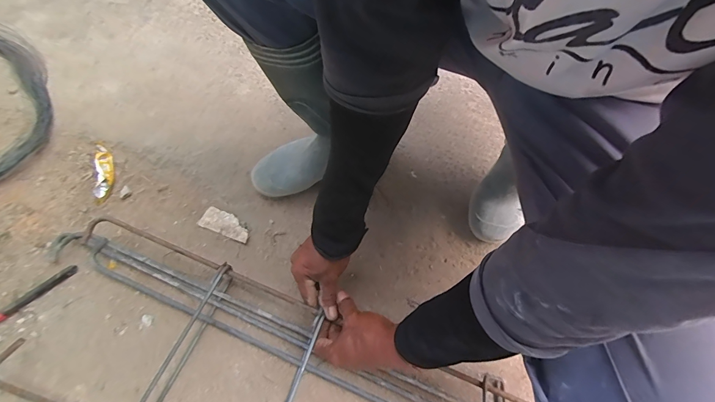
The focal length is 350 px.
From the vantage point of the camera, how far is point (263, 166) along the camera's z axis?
2.009 feet

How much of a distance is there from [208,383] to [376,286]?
285mm

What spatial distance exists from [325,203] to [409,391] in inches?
11.94

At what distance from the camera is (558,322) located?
24.7cm

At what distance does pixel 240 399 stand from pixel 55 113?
0.651 metres

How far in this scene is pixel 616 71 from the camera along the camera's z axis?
22.7cm

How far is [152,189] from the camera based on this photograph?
2.150ft

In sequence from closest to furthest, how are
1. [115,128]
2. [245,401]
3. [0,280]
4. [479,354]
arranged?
[479,354], [245,401], [0,280], [115,128]

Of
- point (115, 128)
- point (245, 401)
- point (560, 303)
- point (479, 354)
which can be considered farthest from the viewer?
point (115, 128)

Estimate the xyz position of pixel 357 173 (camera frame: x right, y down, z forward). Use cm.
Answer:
(0.0, -3.3, 42.7)

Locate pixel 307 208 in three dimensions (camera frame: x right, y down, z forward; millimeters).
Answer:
(-92, 13, 640)

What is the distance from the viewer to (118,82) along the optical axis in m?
0.729

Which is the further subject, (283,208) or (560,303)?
(283,208)

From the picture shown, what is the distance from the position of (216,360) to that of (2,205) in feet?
1.596

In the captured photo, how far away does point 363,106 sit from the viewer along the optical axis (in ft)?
1.171

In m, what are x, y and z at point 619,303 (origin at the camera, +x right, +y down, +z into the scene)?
(0.158, 0.062, 0.209)

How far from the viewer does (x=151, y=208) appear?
637 millimetres

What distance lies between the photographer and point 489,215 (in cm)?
59.8

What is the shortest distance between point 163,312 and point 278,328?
0.183m

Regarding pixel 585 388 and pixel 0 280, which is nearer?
pixel 585 388

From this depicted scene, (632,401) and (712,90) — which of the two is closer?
(712,90)

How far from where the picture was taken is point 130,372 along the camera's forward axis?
0.498 meters

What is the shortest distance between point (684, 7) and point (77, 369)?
739 millimetres
